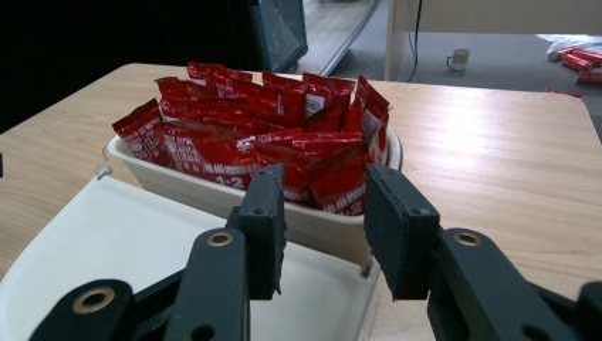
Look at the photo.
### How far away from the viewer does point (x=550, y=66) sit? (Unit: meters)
approx. 1.651 m

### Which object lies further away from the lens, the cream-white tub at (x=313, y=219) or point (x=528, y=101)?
point (x=528, y=101)

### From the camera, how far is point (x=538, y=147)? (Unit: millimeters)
approx. 321 mm

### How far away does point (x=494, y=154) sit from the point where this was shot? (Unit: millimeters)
approx. 321 mm

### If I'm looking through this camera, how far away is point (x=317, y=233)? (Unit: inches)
approx. 5.0 in

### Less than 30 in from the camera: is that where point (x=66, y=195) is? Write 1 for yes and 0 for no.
1

